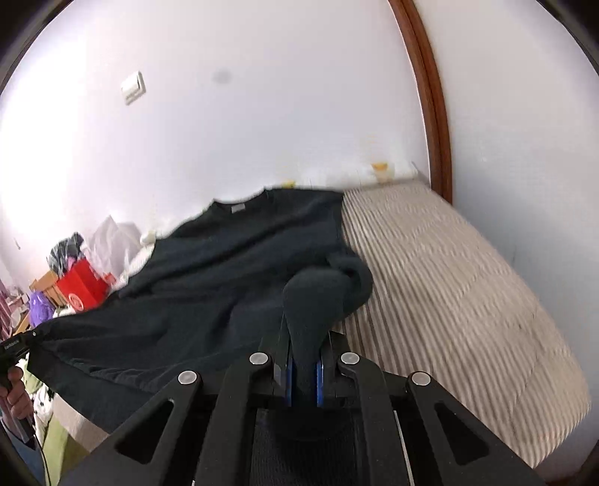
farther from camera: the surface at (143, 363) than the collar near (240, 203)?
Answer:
no
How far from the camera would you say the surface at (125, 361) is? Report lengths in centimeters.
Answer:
26.8 centimeters
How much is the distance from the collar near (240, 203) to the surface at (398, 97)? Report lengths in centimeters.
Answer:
54.2 centimeters
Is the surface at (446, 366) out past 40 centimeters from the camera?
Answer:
no
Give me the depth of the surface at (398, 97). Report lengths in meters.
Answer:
0.495 meters
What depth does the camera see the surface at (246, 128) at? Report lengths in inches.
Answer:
21.5 inches
